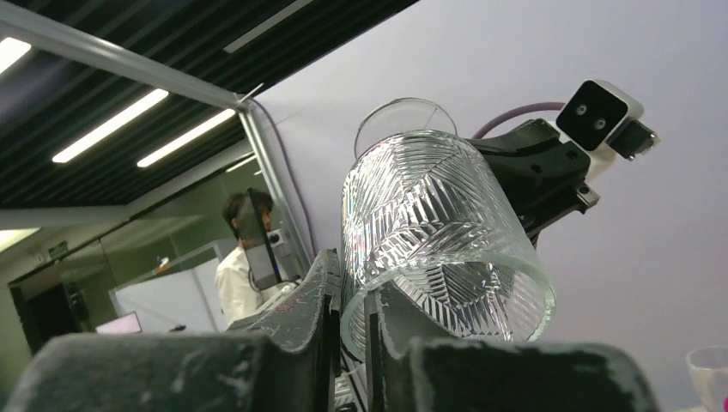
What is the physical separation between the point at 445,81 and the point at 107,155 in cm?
351.4

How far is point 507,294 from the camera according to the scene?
0.475 ft

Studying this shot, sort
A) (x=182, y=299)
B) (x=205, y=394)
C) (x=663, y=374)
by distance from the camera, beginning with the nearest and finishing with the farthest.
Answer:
(x=205, y=394) → (x=663, y=374) → (x=182, y=299)

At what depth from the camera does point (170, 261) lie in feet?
13.177

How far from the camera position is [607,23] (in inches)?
27.48

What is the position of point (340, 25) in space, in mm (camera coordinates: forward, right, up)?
(2580, -167, 1278)

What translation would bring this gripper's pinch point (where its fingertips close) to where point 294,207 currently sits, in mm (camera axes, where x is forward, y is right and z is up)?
(768, -167, 23)

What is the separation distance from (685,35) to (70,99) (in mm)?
3224

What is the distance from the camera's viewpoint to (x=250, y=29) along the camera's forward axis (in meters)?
2.340

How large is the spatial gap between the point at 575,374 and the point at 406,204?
0.099m

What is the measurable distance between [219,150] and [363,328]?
4.157 meters

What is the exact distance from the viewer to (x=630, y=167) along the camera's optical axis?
70.0cm

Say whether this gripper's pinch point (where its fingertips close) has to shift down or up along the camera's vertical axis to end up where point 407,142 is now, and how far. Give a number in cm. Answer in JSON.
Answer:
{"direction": "up", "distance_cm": 4.9}

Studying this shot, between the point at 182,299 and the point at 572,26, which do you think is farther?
the point at 182,299

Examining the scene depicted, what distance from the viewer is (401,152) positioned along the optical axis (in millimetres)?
153

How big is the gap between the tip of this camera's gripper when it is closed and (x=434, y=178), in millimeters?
45

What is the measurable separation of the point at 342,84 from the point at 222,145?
3325 mm

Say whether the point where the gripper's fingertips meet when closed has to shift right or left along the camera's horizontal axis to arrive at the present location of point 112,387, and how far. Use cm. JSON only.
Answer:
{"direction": "left", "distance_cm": 1.7}

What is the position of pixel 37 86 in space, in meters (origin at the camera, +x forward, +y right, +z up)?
(2.338, -2.083, 0.779)

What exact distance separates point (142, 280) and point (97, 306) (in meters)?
0.972

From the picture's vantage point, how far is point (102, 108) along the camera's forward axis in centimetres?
270.2

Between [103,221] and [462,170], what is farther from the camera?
[103,221]

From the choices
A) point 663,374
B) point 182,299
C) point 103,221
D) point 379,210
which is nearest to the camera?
point 379,210

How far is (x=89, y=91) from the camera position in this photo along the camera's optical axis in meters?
2.503

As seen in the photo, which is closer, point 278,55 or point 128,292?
point 278,55

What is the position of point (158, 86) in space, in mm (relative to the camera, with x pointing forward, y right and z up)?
(704, -394, 234)

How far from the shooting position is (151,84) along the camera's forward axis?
68.8 cm
